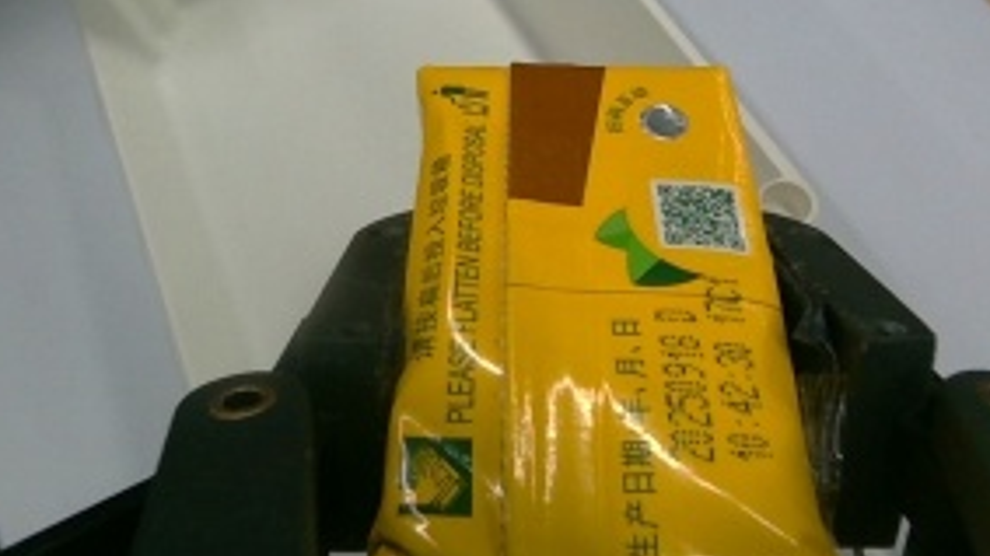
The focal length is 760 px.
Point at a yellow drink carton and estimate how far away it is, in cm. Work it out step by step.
Location: (589, 337)
Endpoints: (404, 365), (792, 365)
Apparent size = 792 − 404 = 388 px
Physical size ≈ 4.0 cm
Depth = focal length × physical size / apparent size = 760 × 4.0 / 388 = 7.8 cm
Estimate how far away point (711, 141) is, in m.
0.09
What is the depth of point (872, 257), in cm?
31.1
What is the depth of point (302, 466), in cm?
6.1
